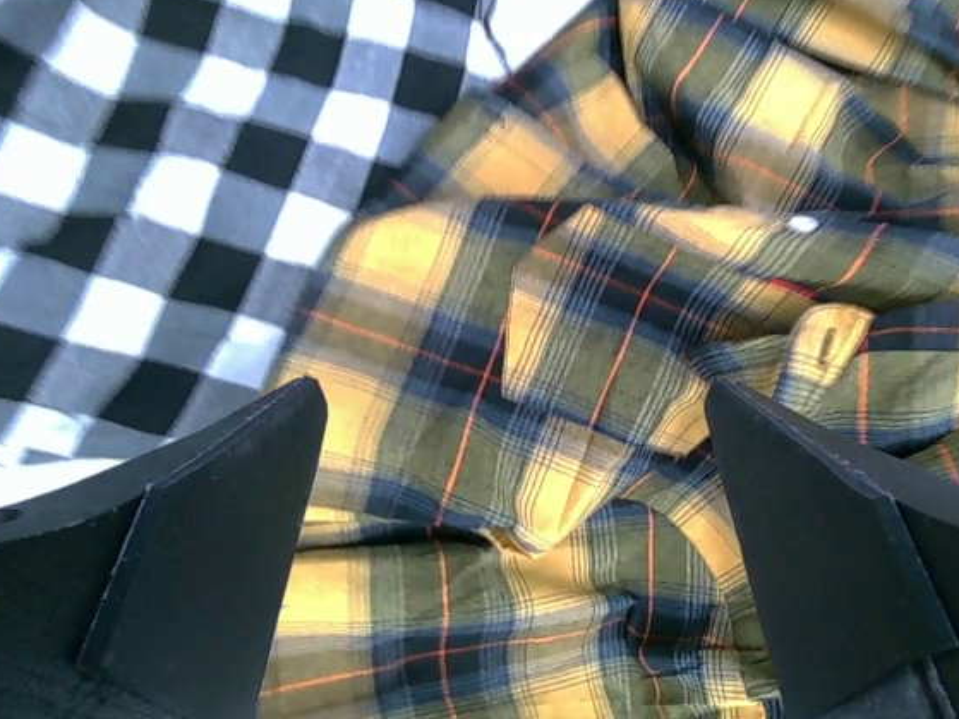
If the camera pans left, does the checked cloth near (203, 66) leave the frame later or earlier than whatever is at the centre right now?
Later.

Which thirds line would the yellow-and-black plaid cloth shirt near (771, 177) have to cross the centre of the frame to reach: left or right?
Left.

